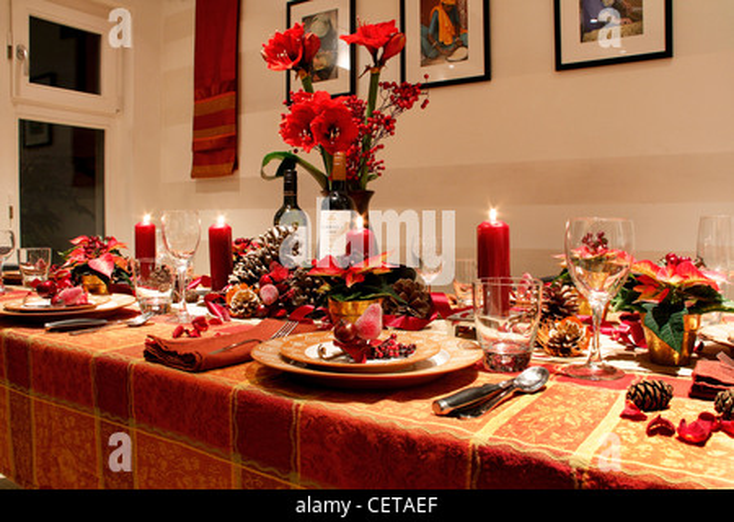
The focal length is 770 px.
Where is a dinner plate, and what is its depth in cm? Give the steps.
Position in the image: (398, 379)
Opposite edges: (255, 359), (480, 358)
Apparent span = sqrt((480 - 255)^2 + (359 - 358)^2) = 225 px
Actual span ≈ 31.9 cm
Depth = focal length * actual span / apparent span = 770 * 31.9 / 225 = 109.2 cm
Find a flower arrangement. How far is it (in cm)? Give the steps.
Position in the image: (340, 111)
Opposite edges: (325, 190), (361, 25)
Apparent span = sqrt((361 - 325)^2 + (190 - 25)^2) = 169 px
Actual span ≈ 36.0 cm
Depth = focal length * actual span / apparent span = 770 * 36.0 / 169 = 164.0 cm
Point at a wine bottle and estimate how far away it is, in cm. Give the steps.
Position in the image: (335, 214)
Opposite edges: (331, 255), (341, 152)
Apparent span = sqrt((341 - 331)^2 + (255 - 152)^2) = 103 px
Actual span ≈ 21.6 cm
Depth = focal length * actual span / apparent span = 770 * 21.6 / 103 = 161.5 cm
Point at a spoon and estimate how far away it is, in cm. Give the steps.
Position in the image: (488, 390)
Opposite edges: (434, 408), (547, 372)
Apparent span = sqrt((547 - 434)^2 + (408 - 372)^2) = 119 px
Actual span ≈ 15.1 cm
Depth = focal length * actual span / apparent span = 770 * 15.1 / 119 = 97.7 cm
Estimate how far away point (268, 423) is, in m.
1.040
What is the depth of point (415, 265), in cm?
161.4
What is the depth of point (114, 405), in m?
1.232
